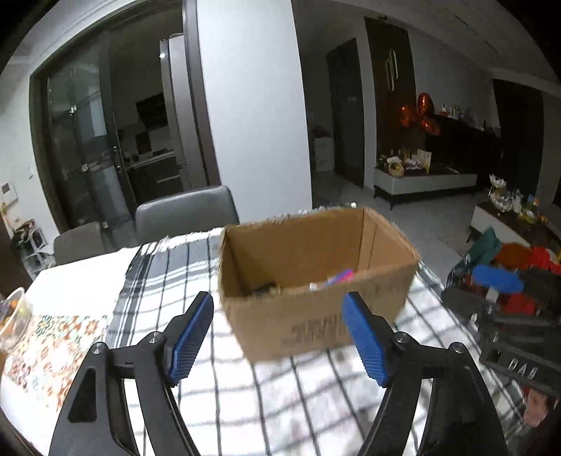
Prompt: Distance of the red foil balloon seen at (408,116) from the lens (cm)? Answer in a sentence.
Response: The distance from the camera to the red foil balloon seen at (408,116) is 184.0cm.

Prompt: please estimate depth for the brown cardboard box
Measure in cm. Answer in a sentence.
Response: Along the camera's viewing axis, the brown cardboard box is 38.8cm out.

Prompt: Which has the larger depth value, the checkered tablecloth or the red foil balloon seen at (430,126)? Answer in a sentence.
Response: Of the checkered tablecloth and the red foil balloon seen at (430,126), the one with the larger depth is the red foil balloon.

